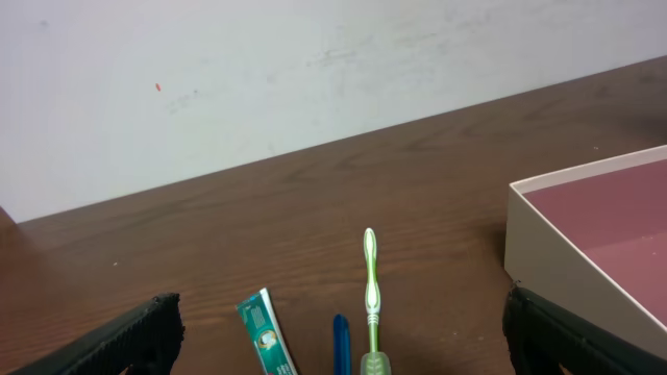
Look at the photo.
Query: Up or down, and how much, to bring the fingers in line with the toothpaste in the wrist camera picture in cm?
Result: down 16.6
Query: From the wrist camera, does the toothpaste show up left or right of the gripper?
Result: left
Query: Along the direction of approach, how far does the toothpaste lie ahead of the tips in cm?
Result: 16.1
